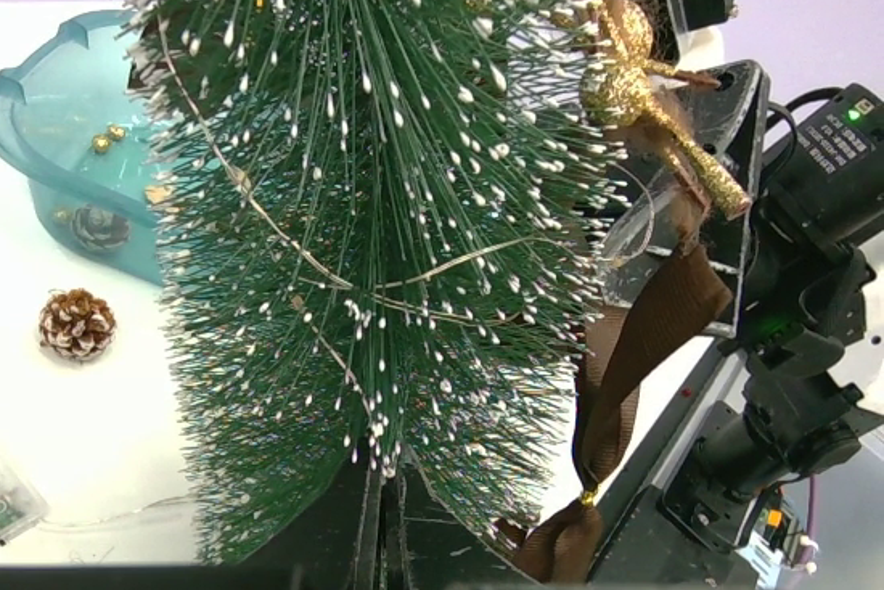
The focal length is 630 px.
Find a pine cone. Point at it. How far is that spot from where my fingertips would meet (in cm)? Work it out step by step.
Where the fingertips would meet: pixel (382, 460), depth ≈ 14.9 cm
Pine cone: pixel (77, 325), depth ≈ 37.7 cm
Ahead = object depth − fingertip depth = 37.7 − 14.9 = 22.8 cm
Right of the fingertips ≈ -18.2 cm
Down from the fingertips ≈ -5.1 cm
Straight-line distance = √(ahead² + right² + down²) = √(22.8² + (-18.2)² + (-5.1)²) = 29.6 cm
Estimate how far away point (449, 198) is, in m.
0.12
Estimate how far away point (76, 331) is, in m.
0.38
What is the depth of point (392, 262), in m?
0.12
